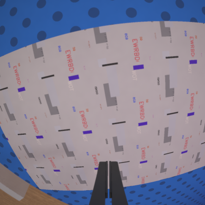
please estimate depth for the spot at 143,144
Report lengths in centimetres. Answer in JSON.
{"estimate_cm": 15.0}
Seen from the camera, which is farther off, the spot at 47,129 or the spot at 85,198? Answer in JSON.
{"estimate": "spot at 85,198"}
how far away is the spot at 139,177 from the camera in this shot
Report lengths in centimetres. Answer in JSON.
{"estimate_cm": 17.4}
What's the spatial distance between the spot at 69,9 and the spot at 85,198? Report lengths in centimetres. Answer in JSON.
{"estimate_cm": 26.3}
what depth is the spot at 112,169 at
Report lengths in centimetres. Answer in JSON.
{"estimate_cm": 10.2}
